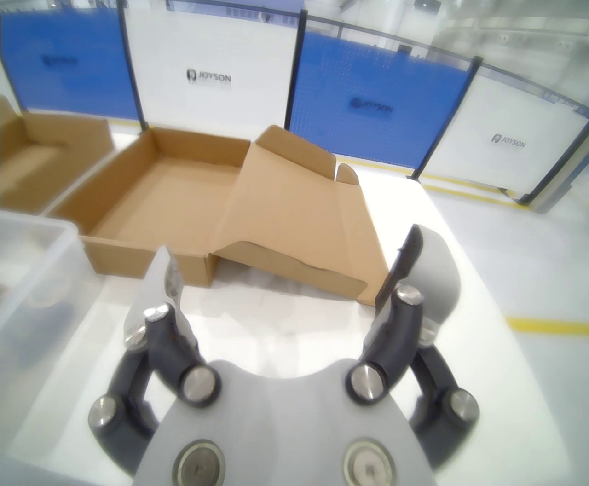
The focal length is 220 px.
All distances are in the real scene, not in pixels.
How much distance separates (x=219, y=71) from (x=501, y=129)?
9.320 ft

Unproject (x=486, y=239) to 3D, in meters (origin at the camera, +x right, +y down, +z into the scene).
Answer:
(1.863, 0.042, 1.963)

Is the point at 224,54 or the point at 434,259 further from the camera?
the point at 224,54

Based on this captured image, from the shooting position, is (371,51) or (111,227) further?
(371,51)

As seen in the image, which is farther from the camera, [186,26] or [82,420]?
[186,26]

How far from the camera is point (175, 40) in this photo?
174.7 centimetres

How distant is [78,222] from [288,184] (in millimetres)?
328

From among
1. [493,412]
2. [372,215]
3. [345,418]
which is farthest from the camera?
[372,215]

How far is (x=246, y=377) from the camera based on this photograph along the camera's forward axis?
0.060 metres

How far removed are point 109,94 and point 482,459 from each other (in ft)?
10.452

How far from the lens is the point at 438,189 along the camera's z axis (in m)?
2.463

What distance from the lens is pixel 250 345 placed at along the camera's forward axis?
0.252 metres

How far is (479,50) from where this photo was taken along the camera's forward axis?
165.0 cm

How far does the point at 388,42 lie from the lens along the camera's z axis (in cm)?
167.7

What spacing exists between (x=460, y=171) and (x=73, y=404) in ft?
10.809

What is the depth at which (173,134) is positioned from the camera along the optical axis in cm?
46.6

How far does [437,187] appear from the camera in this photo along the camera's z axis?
2.491 metres

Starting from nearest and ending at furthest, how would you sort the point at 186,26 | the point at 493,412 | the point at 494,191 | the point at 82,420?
the point at 82,420 → the point at 493,412 → the point at 186,26 → the point at 494,191

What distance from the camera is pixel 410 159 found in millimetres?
2379

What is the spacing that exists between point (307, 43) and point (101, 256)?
2186 mm

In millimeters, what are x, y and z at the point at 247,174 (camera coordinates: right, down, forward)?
(-69, -104, 380)

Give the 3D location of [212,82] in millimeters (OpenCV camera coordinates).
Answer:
(-687, -1393, 1961)

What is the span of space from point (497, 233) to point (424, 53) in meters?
1.811
